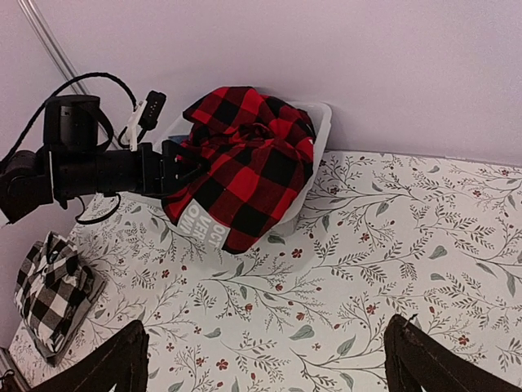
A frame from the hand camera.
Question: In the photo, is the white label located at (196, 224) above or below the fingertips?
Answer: above

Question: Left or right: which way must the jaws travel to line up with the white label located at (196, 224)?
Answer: left

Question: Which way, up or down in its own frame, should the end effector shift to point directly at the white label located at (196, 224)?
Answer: down

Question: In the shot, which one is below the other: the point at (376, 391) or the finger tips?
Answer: the point at (376, 391)

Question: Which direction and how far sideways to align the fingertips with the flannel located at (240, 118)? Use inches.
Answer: left 1.5 in

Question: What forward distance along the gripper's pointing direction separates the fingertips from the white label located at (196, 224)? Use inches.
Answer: about 9.7 in

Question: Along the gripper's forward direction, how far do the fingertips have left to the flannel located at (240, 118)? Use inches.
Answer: about 16.4 in

